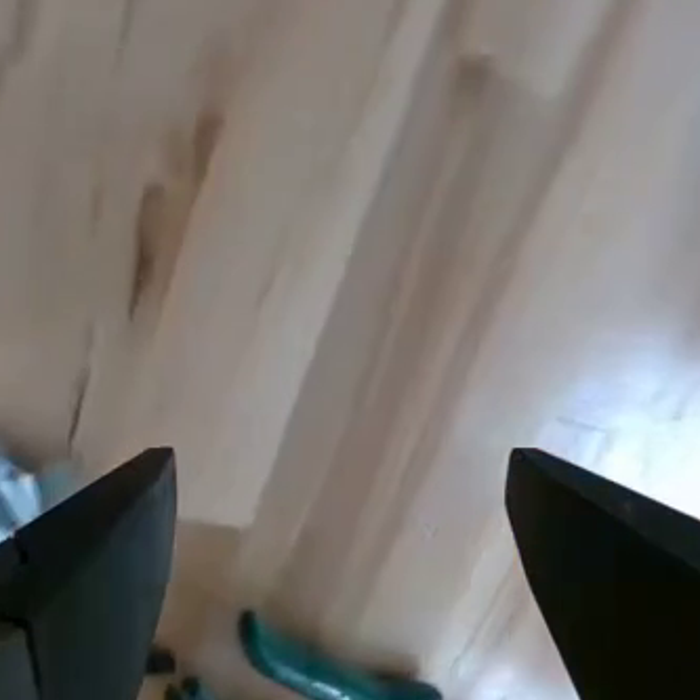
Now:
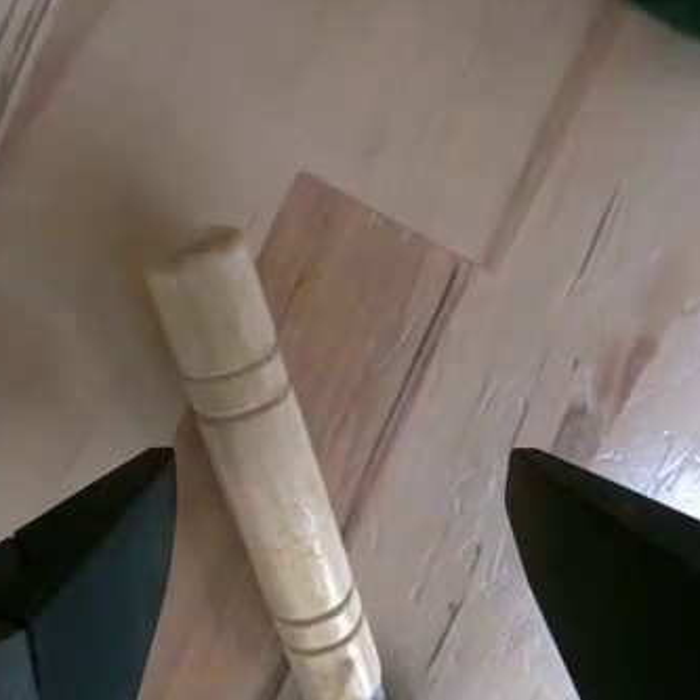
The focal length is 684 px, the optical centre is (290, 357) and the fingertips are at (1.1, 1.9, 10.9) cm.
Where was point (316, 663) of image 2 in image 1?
out of view
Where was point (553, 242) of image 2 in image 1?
[81, 25]
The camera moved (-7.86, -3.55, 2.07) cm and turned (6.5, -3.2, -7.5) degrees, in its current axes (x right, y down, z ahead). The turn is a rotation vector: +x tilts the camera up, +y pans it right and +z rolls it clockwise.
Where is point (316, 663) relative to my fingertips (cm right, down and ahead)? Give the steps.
In image 1: out of view, so can't triangulate
Depth ≈ 13.1 cm
Right of the camera = (x − centre x) × depth ÷ focal length = (316 − 290) × 13.1 ÷ 684 = 0.5 cm
Down from the camera = (y − centre y) × depth ÷ focal length = (663 − 357) × 13.1 ÷ 684 = 5.9 cm
From the fingertips = (right, down, depth) − fingertips = (0.5, 5.9, 13.1) − (1.1, 1.9, 10.9) = (-0.6, 4.0, 2.2) cm
Between the fingers? no
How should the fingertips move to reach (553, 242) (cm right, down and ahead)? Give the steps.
In image 1: (81, 25)
Lens distortion: small
Without the rotation = (81, 25) rotated by (-6.5, 3.2, 7.5) degrees = (168, 100)
Disparity in x = 168 − 553 = -385 px
Pixels from centre = 168 − 290 = -122 px
Depth = (focal length × move right − pixels from centre × move ahead) ÷ disparity = (684 × (-7.86) − (-122) × 2.07) ÷ (-385) = (-5376.24 − (-252.54)) ÷ (-385) = -5123.7 ÷ (-385) = 13.3 cm
Right of the camera = (x − centre x) × depth ÷ focal length = (553 − 290) × 13.3 ÷ 684 = 5.1 cm
Down from the camera = (y − centre y) × depth ÷ focal length = (242 − 357) × 13.3 ÷ 684 = -2.2 cm
From the fingertips = (right, down, depth) − fingertips = (5.1, -2.2, 13.3) − (1.1, 1.9, 10.9) = (4.0, -4.1, 2.4) cm
Between the fingers? no
